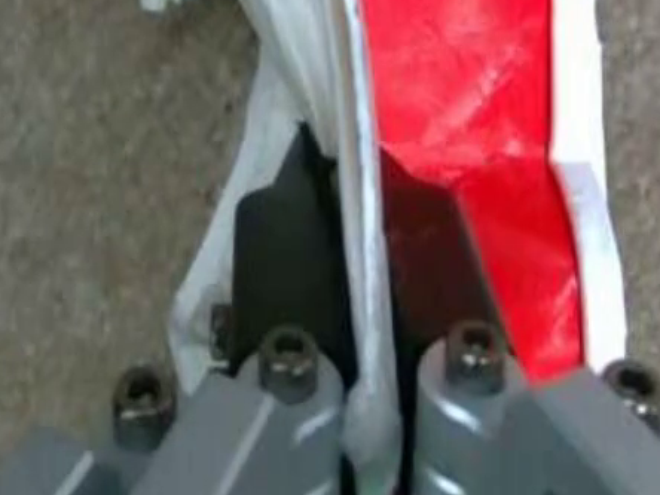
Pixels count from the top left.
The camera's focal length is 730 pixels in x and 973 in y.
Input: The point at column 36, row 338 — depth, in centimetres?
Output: 13.6 cm
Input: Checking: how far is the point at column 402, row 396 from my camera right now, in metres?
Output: 0.101 m
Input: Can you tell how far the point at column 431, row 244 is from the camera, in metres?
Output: 0.110 m
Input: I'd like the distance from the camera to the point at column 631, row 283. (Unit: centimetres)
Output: 13.5 cm
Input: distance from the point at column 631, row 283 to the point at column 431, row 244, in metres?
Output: 0.046 m
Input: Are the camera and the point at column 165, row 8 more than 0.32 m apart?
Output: no
